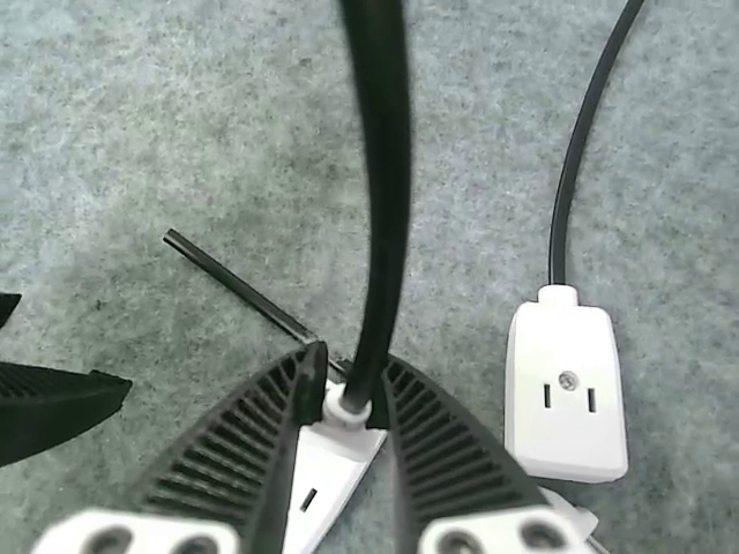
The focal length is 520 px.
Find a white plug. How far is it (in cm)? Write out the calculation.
Pixel: (566, 427)
Edges: (566, 286), (566, 479)
Size in the image = 479 - 286 = 193 px
Physical size ~ 5.7 cm
Distance = focal length * physical size / size in the image = 520 * 5.7 / 193 = 15.4 cm
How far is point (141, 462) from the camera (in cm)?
17.4
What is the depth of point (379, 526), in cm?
16.1
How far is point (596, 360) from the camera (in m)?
0.150
